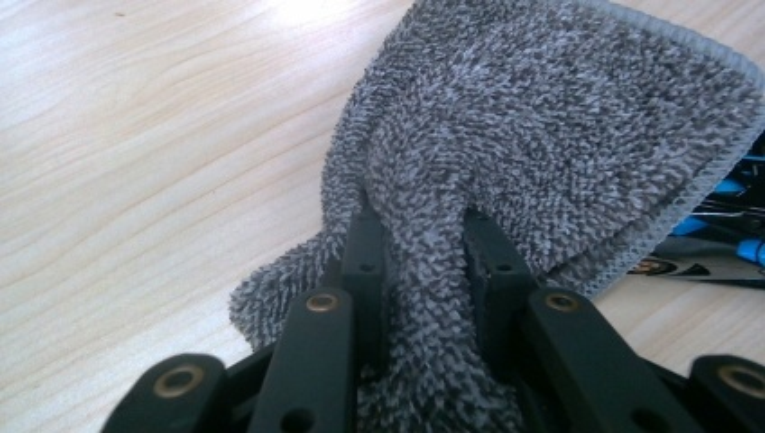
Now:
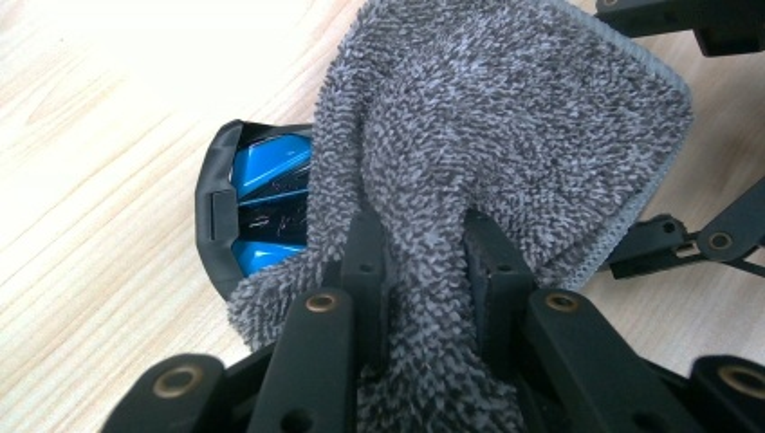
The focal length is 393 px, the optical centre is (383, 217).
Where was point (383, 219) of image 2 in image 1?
moved
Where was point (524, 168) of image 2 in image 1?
moved
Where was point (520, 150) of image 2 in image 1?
moved
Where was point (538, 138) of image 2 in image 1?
moved
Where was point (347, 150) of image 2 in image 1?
moved
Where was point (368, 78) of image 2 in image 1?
moved
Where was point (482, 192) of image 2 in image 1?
moved
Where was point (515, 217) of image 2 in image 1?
moved
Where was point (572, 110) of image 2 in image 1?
moved
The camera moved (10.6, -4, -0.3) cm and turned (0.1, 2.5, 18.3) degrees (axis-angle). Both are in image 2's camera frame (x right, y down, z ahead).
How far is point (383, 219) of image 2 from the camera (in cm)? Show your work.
Match in image 1: it moved, so can't triangulate
Depth by eye ≈ 9.2 cm
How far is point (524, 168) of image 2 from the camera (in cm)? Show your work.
Match in image 1: it moved, so can't triangulate
Depth by eye ≈ 9.6 cm
